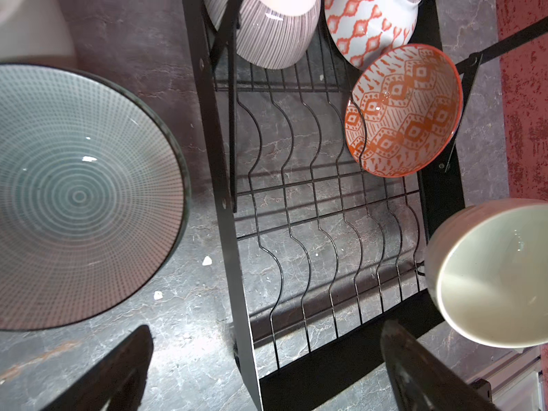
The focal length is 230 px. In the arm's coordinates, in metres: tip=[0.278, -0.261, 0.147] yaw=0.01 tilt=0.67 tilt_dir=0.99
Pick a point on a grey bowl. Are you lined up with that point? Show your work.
Grey bowl: at (47, 195)
Going straight down, the gripper lands at: (206, 272)
Offset right in the picture ≈ -0.103 m
Offset up in the picture ≈ 0.059 m
Picture right, in the arm's axes = (cos(yaw), sin(yaw)) = (cos(0.01), sin(0.01)) = (1.000, 0.010)
Picture up, in the arm's axes = (-sin(yaw), cos(yaw)) = (-0.010, 1.000)
Move = offset right × picture right + offset up × picture up = -0.103 × (1.000, 0.010) + 0.059 × (-0.010, 1.000) = (-0.104, 0.058) m
Target = tip + move = (0.278, -0.261) + (-0.104, 0.058) = (0.174, -0.203) m
Distance to move = √((-0.104)² + 0.058²) = 0.119 m
Lined up (within 0.02 m)? 0.119 ≥ 0.02, so no
